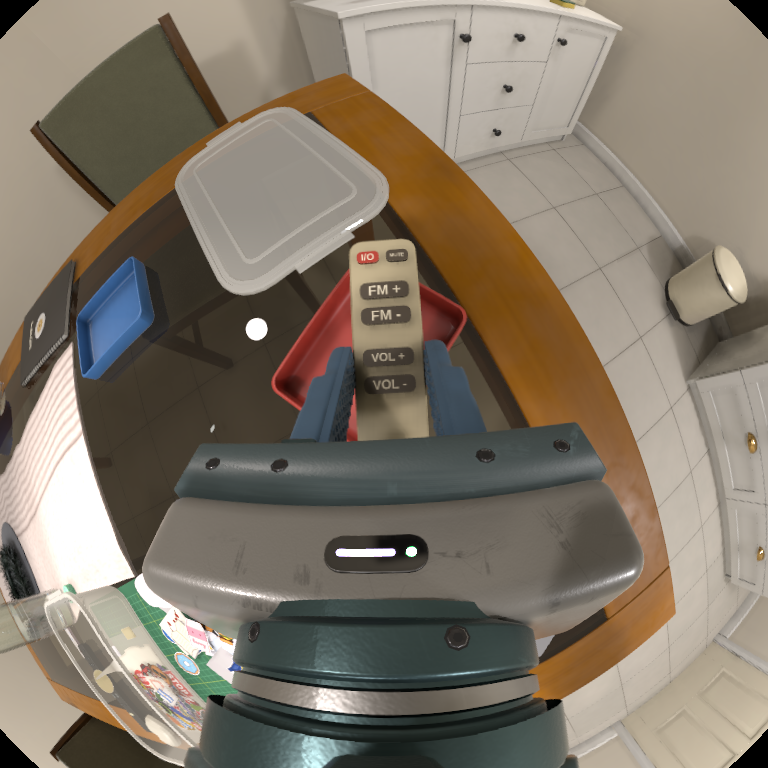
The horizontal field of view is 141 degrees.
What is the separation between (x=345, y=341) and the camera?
0.248 meters

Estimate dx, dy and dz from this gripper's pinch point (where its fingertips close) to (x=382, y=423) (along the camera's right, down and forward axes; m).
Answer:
(-0.003, 0.033, -0.005)

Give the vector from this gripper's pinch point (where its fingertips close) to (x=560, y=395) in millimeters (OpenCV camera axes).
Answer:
(145, 22, 68)

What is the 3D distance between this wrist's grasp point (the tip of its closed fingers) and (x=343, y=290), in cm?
10.8

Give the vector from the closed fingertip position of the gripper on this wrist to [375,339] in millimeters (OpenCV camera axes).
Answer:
(-7, -10, -3)

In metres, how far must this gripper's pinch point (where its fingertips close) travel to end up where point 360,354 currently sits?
0.015

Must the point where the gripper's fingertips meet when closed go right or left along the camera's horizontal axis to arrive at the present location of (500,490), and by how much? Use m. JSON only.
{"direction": "right", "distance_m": 0.022}

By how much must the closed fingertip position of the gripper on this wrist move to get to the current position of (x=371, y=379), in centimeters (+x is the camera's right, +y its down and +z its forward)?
(-0.9, 1.0, -0.6)

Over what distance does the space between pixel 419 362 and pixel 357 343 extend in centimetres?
3.4

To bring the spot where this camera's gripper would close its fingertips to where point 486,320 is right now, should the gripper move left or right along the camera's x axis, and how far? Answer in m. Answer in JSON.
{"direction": "right", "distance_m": 0.082}

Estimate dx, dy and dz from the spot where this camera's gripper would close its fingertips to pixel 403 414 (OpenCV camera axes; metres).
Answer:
(0.007, 0.028, -0.005)

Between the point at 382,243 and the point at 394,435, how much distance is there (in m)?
0.105

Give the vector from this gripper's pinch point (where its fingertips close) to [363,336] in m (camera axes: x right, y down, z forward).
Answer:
(-0.013, -0.012, -0.003)

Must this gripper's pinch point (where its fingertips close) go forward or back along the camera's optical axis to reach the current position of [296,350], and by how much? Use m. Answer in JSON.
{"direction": "forward", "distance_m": 0.068}

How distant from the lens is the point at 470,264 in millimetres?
253

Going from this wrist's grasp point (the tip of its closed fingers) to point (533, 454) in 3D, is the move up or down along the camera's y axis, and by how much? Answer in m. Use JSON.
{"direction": "down", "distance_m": 0.030}

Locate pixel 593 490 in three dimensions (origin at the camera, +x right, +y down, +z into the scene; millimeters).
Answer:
(46, 23, 55)

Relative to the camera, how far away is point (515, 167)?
1109 millimetres

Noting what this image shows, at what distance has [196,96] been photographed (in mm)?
413

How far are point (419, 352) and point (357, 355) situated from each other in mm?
32
